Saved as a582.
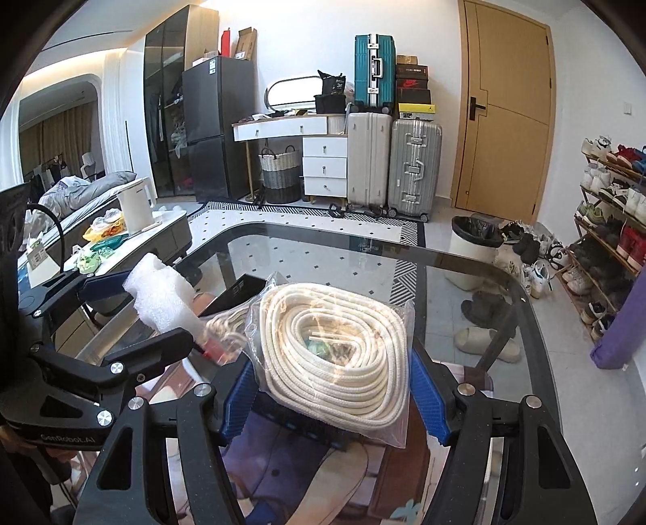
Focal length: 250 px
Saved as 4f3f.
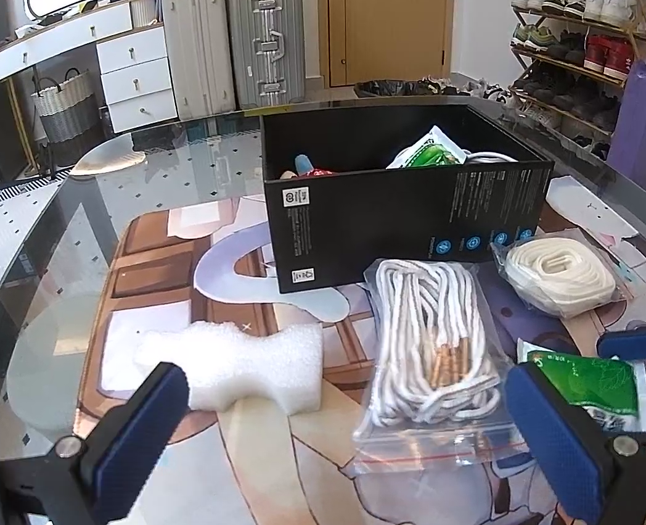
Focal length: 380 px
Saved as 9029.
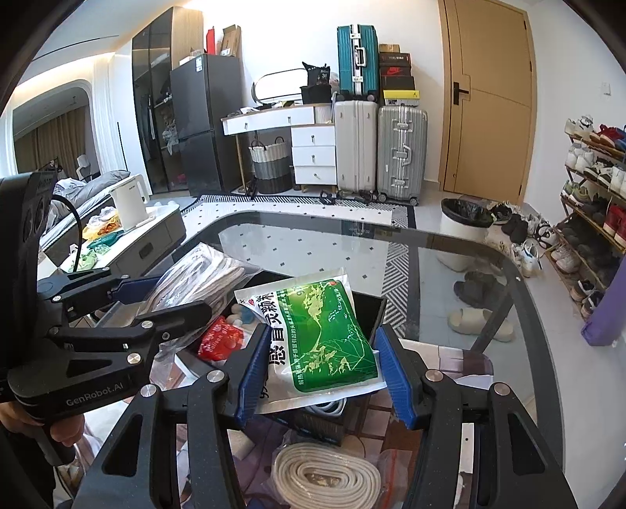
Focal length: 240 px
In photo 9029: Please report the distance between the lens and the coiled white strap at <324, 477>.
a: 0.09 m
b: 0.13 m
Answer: b
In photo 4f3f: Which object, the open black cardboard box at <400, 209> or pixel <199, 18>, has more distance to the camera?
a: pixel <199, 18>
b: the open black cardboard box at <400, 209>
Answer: a
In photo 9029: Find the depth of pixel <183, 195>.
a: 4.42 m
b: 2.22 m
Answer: b
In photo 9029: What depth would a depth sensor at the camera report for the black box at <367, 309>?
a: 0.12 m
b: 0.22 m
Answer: b
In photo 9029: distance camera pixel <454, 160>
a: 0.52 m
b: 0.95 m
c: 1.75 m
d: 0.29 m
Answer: c
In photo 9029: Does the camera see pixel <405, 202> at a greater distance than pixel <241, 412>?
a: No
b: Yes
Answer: b
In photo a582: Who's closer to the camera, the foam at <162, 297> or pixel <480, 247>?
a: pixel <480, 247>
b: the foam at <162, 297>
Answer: b
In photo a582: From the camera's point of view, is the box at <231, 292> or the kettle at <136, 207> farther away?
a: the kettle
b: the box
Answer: a
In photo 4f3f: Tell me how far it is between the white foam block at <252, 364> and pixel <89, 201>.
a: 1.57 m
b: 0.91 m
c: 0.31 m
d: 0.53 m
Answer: c
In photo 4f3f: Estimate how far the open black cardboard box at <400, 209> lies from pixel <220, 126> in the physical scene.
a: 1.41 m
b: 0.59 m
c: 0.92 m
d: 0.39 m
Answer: d
